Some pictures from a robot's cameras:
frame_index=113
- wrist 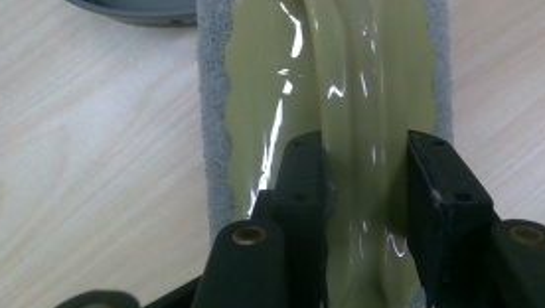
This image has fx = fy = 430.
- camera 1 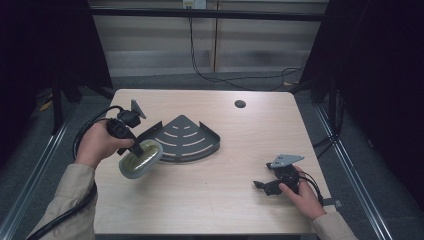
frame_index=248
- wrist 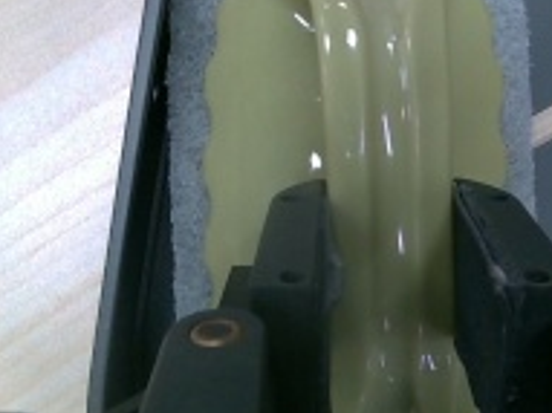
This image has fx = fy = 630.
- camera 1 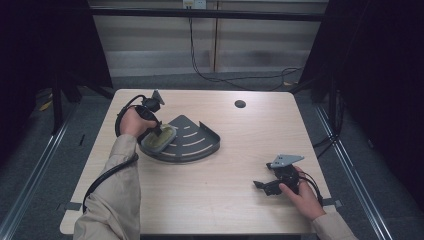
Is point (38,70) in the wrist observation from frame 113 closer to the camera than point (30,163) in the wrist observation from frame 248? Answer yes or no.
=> No.
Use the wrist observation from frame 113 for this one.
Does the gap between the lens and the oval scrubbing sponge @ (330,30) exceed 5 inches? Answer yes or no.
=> No.
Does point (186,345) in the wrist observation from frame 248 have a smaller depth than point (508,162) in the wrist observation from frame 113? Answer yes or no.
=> Yes.
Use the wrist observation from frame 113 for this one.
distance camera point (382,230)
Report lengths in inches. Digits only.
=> 3.8
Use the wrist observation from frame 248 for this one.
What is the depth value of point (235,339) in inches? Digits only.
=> 2.8
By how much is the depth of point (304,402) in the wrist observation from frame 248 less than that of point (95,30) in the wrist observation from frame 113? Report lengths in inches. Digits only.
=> 5.5
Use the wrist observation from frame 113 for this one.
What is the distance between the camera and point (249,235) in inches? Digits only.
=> 2.9
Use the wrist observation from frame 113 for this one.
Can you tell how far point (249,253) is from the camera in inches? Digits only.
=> 2.7
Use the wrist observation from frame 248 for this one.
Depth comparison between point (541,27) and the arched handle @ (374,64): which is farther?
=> point (541,27)
